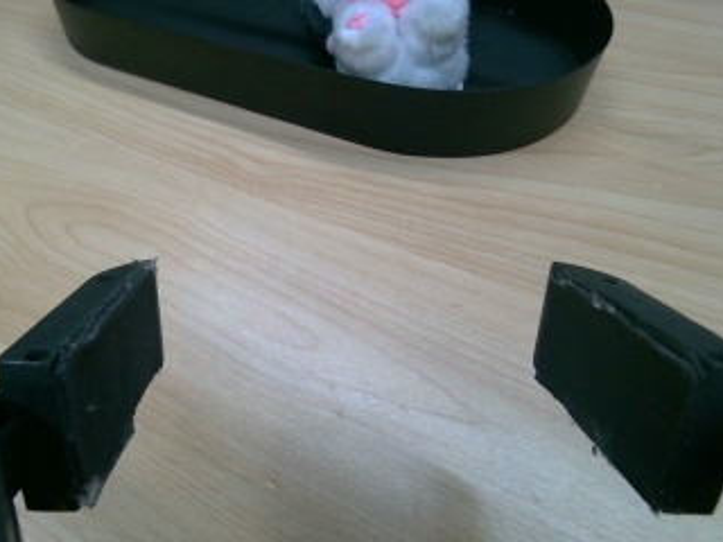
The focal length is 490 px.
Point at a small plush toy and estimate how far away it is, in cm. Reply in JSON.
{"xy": [398, 39], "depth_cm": 19.9}
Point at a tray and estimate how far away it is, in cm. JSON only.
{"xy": [231, 50], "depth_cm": 20.5}
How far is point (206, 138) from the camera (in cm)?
21.1
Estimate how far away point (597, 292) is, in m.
0.079
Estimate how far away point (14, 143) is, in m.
0.213
